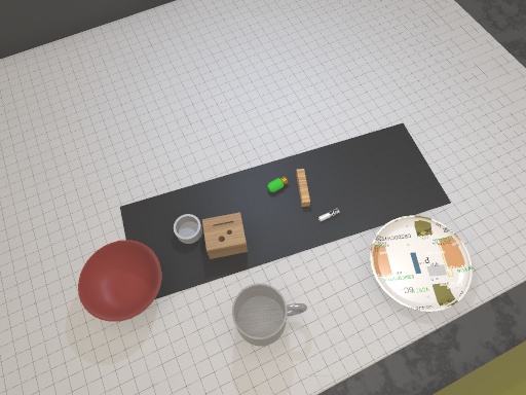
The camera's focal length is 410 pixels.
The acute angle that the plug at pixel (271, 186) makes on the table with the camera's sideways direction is 31°.
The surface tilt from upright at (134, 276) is 89°.
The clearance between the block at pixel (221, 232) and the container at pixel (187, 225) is 0.6 centimetres.
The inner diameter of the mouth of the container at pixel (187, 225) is 4.4 centimetres.
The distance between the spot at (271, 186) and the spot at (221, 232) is 15.0 centimetres.
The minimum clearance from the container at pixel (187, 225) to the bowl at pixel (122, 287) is 5.8 centimetres.
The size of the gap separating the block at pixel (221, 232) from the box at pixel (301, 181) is 12.6 centimetres.
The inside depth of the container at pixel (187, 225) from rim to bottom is 2.4 centimetres.
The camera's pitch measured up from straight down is 27°.
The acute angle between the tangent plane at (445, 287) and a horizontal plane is 0°.
